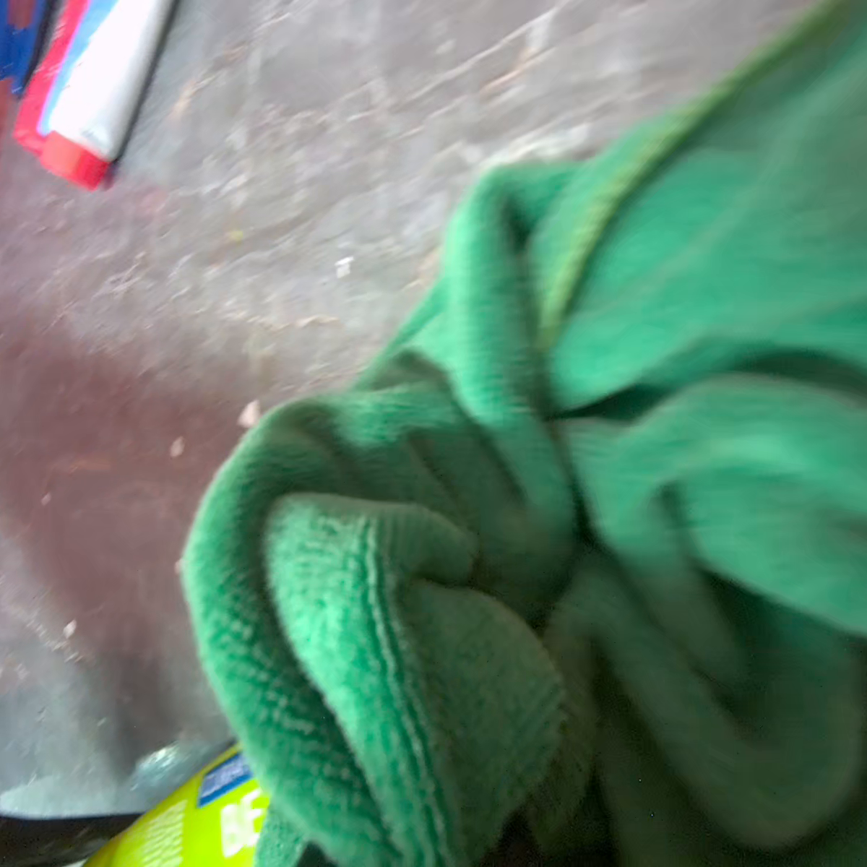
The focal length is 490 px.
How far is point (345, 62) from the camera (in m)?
0.168
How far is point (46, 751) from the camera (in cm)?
23.7
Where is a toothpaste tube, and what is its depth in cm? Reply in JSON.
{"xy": [98, 85], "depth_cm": 25.9}
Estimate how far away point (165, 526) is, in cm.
19.9
